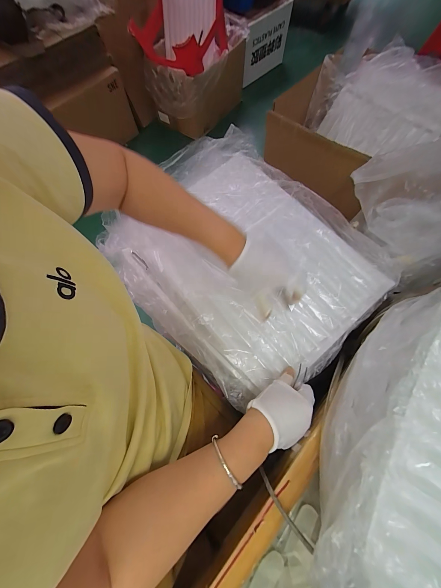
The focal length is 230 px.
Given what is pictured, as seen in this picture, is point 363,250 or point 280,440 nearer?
point 280,440

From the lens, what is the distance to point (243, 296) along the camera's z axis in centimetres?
40.8

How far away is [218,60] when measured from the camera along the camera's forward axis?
4.182 feet

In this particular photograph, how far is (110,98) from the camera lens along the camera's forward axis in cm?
123.6

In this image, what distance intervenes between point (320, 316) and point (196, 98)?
56.32 inches

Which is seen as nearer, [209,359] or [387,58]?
[209,359]

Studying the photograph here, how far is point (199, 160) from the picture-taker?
0.50 metres

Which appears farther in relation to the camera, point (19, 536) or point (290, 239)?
point (290, 239)

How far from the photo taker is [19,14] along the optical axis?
0.95 m

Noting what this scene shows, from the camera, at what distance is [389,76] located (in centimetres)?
60.3

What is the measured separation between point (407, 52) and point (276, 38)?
1.43 m

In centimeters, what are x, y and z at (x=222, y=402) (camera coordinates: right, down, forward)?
(0.4, 21.5, 46.4)

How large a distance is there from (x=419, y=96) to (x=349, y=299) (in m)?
0.56

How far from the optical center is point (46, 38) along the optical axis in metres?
1.01

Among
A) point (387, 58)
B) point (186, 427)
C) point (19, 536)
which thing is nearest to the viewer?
point (19, 536)

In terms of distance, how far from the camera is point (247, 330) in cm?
40.9

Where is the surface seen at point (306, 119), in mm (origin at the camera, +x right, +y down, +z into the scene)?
(251, -509, 683)

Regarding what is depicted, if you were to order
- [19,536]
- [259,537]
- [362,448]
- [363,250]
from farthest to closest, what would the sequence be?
[363,250]
[259,537]
[362,448]
[19,536]

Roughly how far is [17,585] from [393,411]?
31.5 cm

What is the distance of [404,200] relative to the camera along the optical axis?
0.37 m

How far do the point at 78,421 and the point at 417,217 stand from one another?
49.4 centimetres

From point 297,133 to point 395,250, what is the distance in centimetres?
33.4

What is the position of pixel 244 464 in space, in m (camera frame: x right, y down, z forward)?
(0.029, 0.207, 0.286)
